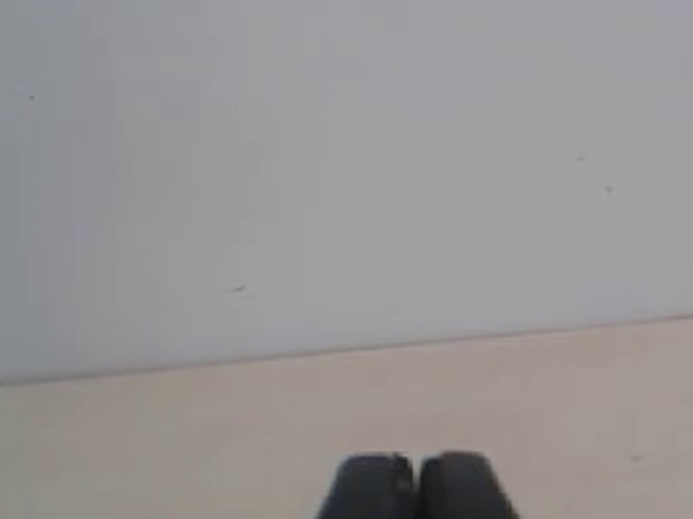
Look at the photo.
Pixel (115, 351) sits 746 millimetres from the camera.
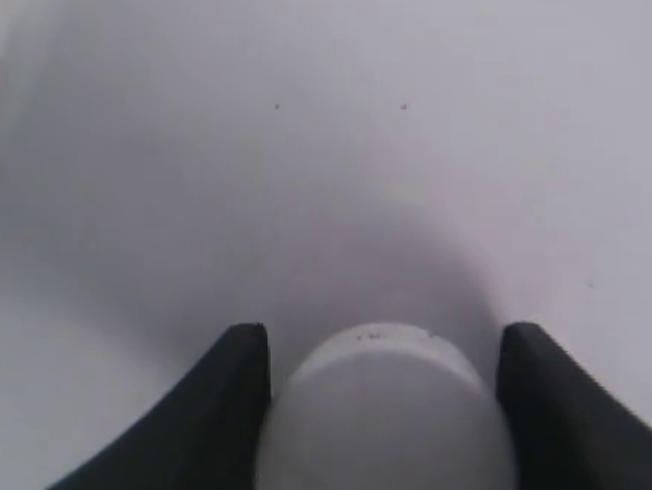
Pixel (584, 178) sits 123 millimetres from the camera.
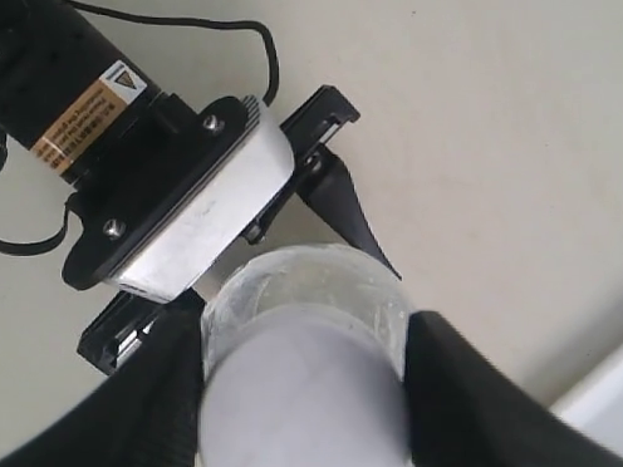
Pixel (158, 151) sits 210 millimetres from the camera.
